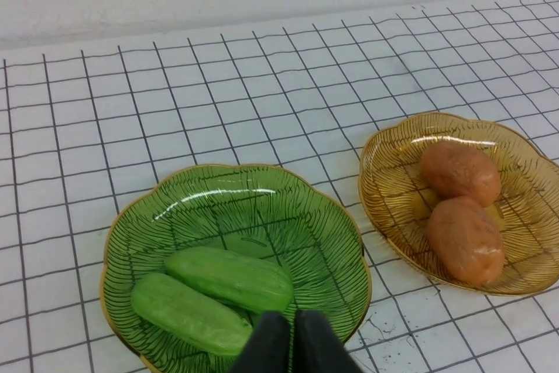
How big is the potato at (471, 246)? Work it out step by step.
Actual size ~ 9.2 cm
Opposite edges: (439, 202), (495, 279)
Size in pixels = sqrt((495 - 439)**2 + (279 - 202)**2) = 95 px
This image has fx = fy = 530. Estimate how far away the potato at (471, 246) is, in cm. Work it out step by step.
Depth = focal length * actual size / size in pixels = 530 * 9.2 / 95 = 51.3 cm
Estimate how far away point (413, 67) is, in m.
0.76
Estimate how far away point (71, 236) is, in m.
0.53
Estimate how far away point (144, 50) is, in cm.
72.0
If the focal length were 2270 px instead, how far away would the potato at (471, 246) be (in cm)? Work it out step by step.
Depth = focal length * actual size / size in pixels = 2270 * 9.2 / 95 = 219.8 cm
